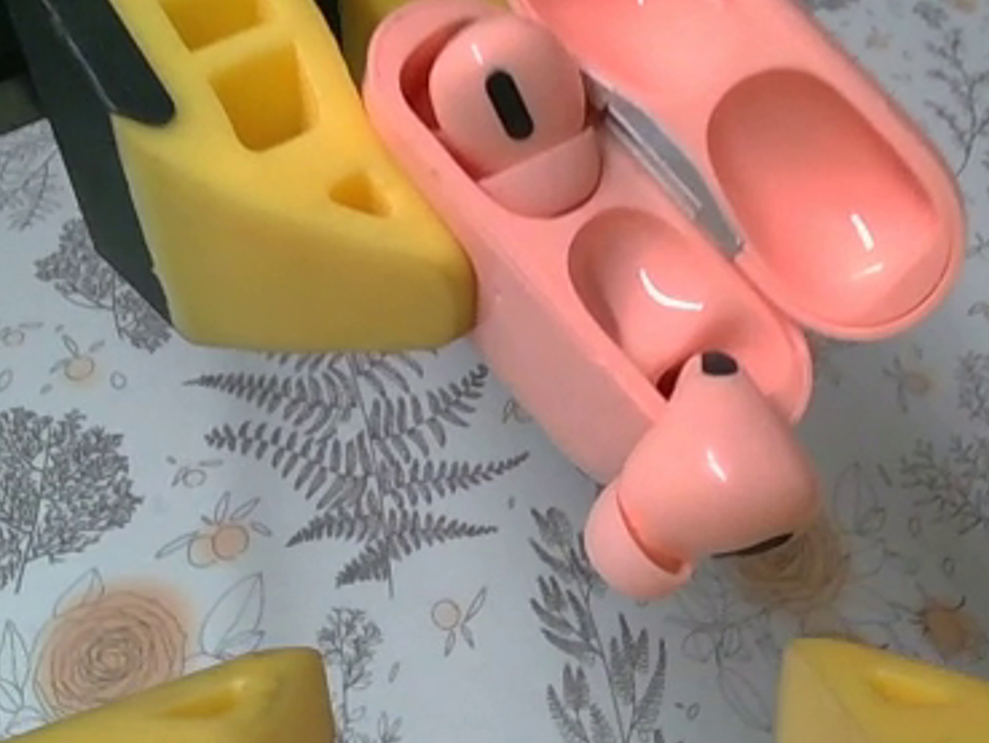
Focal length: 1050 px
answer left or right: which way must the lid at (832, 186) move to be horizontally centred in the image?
left
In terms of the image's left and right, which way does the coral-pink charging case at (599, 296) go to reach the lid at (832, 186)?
right
